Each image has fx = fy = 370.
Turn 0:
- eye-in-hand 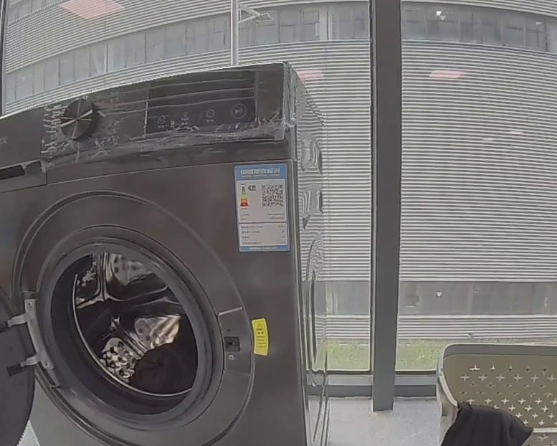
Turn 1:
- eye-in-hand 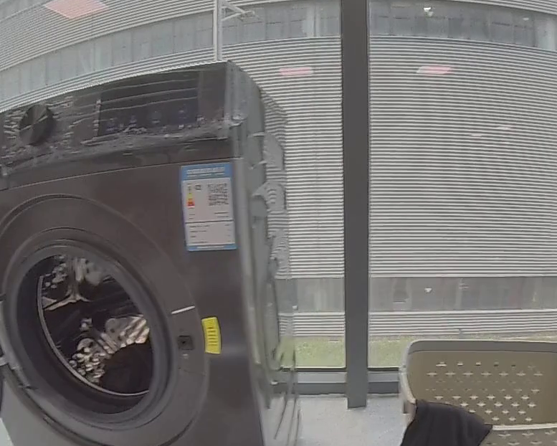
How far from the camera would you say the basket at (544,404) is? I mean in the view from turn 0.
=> about 63.0 cm
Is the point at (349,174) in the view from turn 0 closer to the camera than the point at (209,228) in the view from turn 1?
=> nope
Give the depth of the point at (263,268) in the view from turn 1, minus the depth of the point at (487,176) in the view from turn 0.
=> -37.8 cm
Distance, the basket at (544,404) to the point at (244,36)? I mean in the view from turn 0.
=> about 126.1 cm
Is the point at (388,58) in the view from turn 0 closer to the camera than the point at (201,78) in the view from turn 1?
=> nope
